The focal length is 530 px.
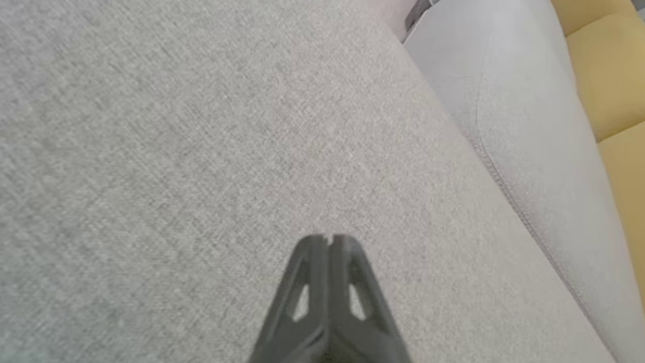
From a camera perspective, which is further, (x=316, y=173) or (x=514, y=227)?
(x=514, y=227)

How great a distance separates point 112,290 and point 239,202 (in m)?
0.053

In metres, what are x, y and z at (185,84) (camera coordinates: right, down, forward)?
(-0.044, -0.031, 0.173)

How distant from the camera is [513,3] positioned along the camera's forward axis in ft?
4.353

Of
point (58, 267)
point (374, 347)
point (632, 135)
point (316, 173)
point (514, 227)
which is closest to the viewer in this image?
point (374, 347)

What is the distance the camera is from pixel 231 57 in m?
0.199

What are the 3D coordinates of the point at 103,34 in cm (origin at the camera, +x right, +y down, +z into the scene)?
(-6.4, -4.3, 15.7)

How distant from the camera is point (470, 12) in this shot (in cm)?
116.0

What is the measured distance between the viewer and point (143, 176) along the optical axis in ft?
0.477

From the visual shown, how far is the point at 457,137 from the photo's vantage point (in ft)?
1.268

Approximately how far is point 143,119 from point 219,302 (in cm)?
5.7

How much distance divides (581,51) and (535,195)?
1933 millimetres

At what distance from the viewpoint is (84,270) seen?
122 millimetres

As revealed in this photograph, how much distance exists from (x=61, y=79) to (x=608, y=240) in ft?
2.797

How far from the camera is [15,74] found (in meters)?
0.130

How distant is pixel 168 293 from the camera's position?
0.445 ft

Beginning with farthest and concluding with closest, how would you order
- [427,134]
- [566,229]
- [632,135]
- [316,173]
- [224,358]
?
[632,135]
[566,229]
[427,134]
[316,173]
[224,358]

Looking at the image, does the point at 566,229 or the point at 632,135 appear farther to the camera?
the point at 632,135

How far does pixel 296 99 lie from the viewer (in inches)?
8.68

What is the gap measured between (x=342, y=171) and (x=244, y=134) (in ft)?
0.173

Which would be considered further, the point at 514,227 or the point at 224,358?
the point at 514,227

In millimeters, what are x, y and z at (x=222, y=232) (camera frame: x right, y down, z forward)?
(-30, 15, 157)

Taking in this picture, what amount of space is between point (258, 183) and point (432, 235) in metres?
0.112
